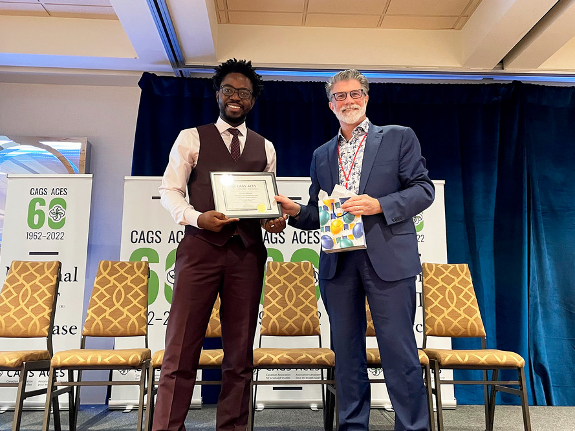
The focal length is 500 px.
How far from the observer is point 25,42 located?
4.41 m

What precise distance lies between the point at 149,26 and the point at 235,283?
2.67 m

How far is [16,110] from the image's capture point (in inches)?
190

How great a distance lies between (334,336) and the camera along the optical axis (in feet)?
7.18

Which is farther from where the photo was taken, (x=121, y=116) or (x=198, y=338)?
(x=121, y=116)

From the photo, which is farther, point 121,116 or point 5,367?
point 121,116

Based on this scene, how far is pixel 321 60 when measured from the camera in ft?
15.1

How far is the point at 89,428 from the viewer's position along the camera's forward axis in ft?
10.9

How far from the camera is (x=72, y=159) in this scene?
15.3ft

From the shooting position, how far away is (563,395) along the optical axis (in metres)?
4.31

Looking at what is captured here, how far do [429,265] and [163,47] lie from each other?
282 cm

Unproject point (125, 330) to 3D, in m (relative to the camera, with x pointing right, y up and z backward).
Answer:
(-1.06, -0.75, -3.26)

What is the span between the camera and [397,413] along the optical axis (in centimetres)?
202

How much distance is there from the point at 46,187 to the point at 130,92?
1340 millimetres

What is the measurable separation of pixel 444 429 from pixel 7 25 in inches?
192

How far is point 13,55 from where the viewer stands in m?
4.44

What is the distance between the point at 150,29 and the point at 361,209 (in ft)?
9.07

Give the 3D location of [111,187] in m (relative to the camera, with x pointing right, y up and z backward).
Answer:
(-1.67, 0.27, -4.75)

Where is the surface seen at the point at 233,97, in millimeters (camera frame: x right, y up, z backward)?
(-240, 527, -2222)

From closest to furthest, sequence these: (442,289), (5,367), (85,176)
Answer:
1. (5,367)
2. (442,289)
3. (85,176)

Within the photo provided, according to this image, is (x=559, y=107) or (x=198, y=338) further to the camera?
(x=559, y=107)

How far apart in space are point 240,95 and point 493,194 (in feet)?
10.6

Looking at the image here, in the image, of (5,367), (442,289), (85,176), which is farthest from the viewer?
(85,176)
